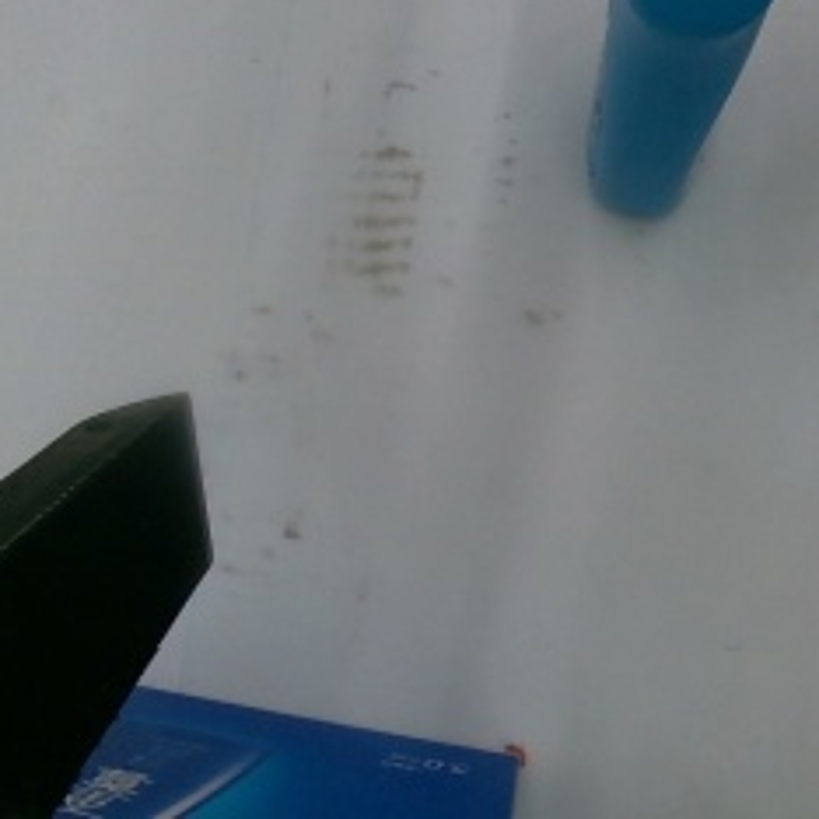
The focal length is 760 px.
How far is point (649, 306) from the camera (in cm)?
34.0
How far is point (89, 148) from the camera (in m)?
0.371
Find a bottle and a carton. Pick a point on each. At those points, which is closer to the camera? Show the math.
Bottle: at (656, 99), depth ~ 24.3 cm
Carton: at (295, 775), depth ~ 26.8 cm
Comparison: 24.3 < 26.8
Answer: bottle
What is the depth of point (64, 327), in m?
0.361
